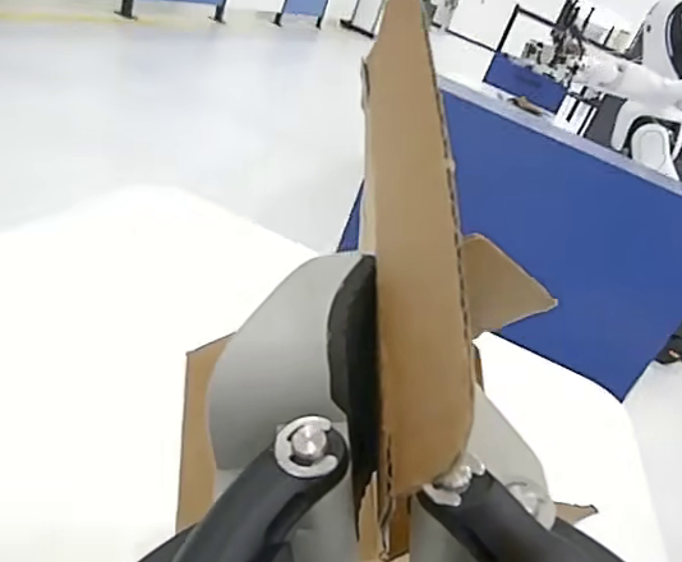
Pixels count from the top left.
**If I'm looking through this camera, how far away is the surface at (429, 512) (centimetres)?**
It's about 8.7 cm away.

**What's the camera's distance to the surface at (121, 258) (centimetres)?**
The depth is 55.1 cm.

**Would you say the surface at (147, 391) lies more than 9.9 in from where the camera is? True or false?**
True

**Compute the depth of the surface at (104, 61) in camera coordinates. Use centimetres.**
Estimated at 339.2 cm.

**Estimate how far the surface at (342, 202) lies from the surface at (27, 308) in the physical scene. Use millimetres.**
approx 2388 mm

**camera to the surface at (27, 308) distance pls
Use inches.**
It's about 17.7 in away.

